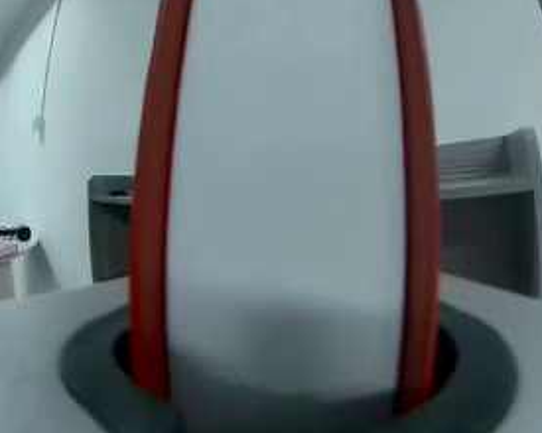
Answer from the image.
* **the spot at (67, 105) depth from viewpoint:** 1.171m
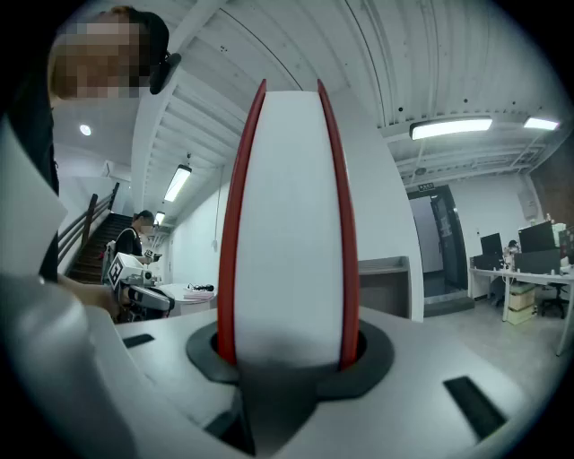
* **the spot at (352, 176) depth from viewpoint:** 0.789m
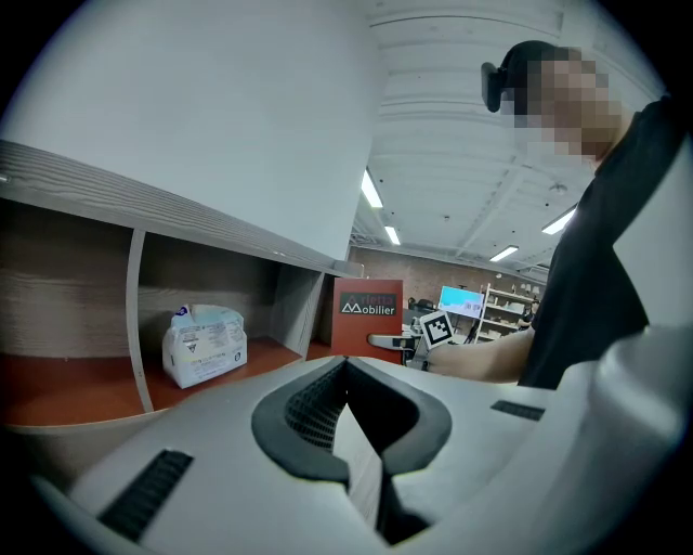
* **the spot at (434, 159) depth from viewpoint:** 1.644m
